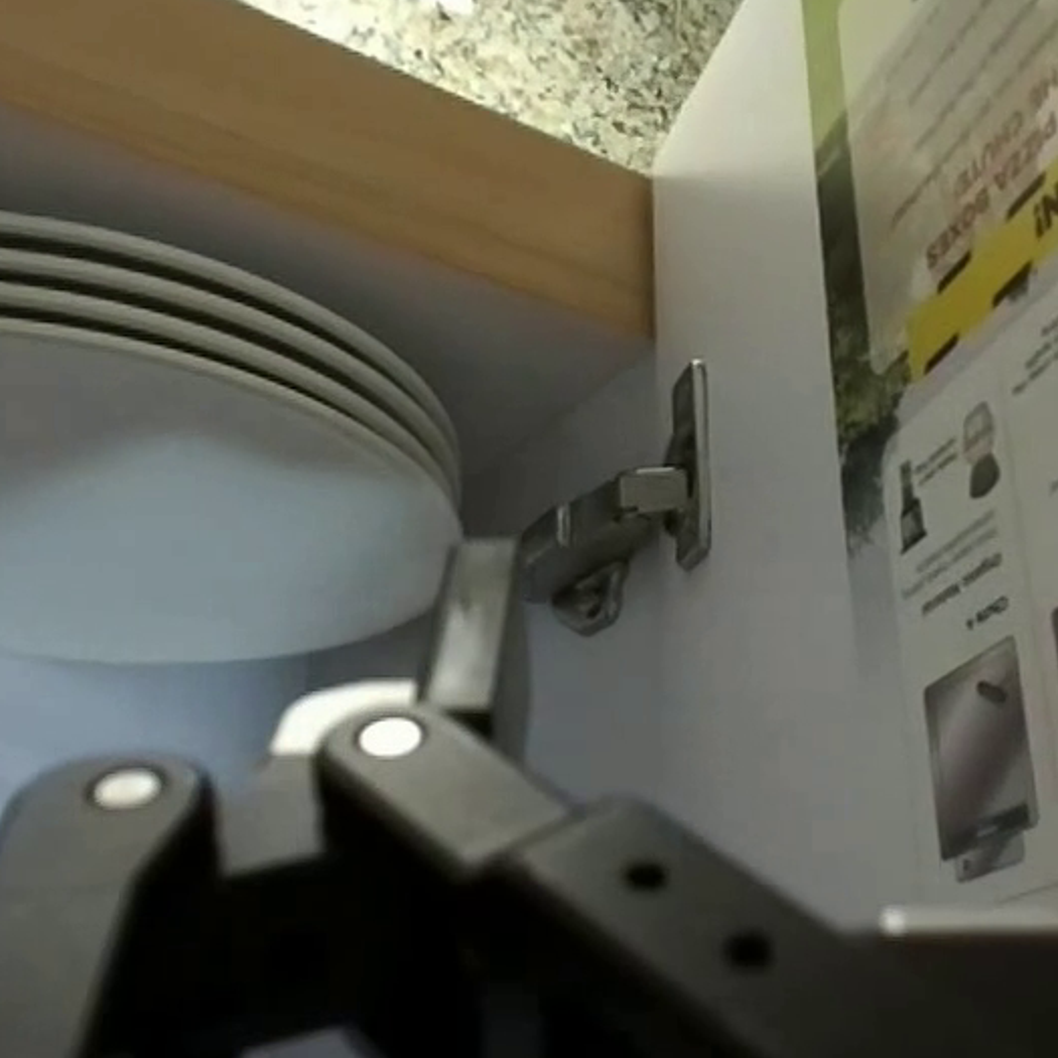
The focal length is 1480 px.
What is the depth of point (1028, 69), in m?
0.321
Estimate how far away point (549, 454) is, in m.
0.534
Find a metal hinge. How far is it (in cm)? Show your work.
Location: (583, 543)
Edge pixels: (611, 477), (699, 564)
Size in pixels = sqrt((699 - 611)^2 + (564 - 477)^2) = 124 px
Actual size ≈ 3.9 cm
Depth = focal length * actual size / size in pixels = 1480 * 3.9 / 124 = 46.5 cm
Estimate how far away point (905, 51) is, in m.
0.372
